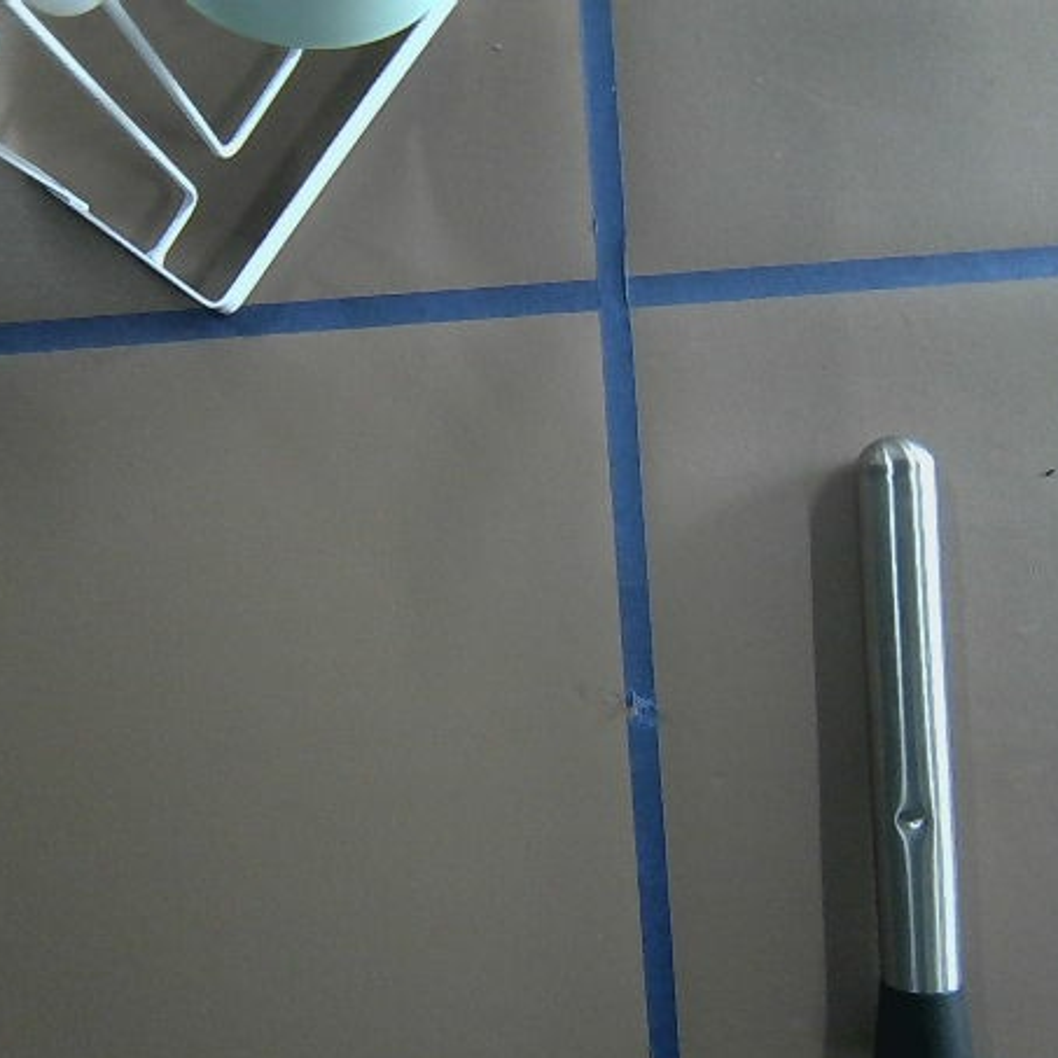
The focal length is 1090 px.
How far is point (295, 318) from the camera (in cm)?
34.3
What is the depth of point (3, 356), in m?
0.343
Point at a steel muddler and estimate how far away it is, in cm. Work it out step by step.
Pixel: (912, 774)
Endpoints: (873, 773), (954, 771)
Size in the image = √((954 − 873)² + (773 − 771)²) = 81 px
True size ≈ 2.6 cm
Distance = focal length × true size / size in the image = 1090 × 2.6 / 81 = 35.0 cm
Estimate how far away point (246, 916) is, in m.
0.357
